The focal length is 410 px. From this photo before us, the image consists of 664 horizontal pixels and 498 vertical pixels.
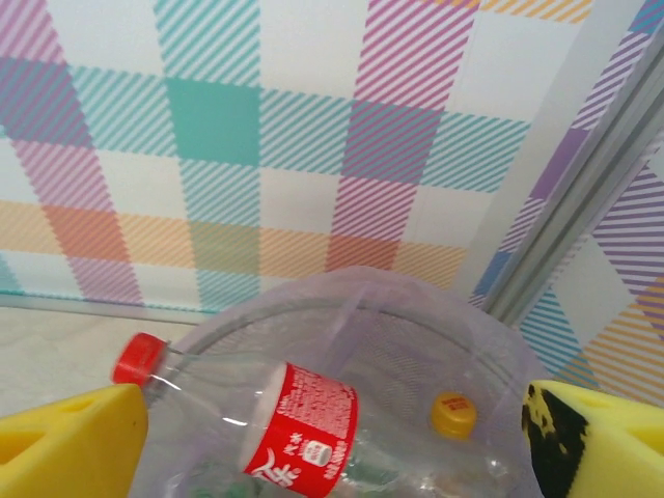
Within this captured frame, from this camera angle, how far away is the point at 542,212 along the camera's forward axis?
18.43 inches

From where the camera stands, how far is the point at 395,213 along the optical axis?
47.9cm

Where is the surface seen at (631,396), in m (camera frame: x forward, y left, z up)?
(0.367, -0.276, -0.133)

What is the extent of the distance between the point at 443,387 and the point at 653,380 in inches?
7.92

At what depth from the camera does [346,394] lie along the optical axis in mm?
227

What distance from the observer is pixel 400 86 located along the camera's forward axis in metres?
0.37

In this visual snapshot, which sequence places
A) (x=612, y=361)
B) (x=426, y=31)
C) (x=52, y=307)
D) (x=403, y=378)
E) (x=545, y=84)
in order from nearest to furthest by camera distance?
(x=403, y=378) → (x=426, y=31) → (x=545, y=84) → (x=612, y=361) → (x=52, y=307)

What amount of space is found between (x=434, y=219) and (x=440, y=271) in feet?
0.31

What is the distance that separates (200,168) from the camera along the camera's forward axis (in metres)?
0.44

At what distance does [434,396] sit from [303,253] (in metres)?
0.28

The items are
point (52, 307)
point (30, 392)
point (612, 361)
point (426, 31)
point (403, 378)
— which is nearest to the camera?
point (403, 378)

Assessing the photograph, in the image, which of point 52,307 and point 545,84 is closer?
point 545,84

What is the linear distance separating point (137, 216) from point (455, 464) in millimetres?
428

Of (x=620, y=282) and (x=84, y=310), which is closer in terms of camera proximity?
(x=620, y=282)

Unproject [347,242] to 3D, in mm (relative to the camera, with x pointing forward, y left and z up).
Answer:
(514, -25, 10)

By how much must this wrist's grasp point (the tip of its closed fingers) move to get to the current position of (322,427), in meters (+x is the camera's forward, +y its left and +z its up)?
(0.114, 0.004, -0.055)

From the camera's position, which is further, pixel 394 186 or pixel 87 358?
pixel 87 358

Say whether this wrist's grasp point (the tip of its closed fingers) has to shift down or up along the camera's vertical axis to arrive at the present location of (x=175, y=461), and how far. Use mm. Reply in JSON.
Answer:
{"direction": "down", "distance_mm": 72}

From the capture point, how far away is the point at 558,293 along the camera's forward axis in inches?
18.84

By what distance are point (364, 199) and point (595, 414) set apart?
0.40 metres

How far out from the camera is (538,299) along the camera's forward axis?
1.691 feet

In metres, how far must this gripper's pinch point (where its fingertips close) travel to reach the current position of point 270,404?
0.13

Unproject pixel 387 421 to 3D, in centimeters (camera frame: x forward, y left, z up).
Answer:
(24.7, -3.7, -10.4)

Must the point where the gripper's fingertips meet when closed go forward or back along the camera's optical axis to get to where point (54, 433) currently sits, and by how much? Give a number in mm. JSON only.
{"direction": "back", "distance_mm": 25}

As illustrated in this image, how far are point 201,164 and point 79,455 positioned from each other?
0.40 metres

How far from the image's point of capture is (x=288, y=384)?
8.58 inches

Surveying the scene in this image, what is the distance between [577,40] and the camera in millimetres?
339
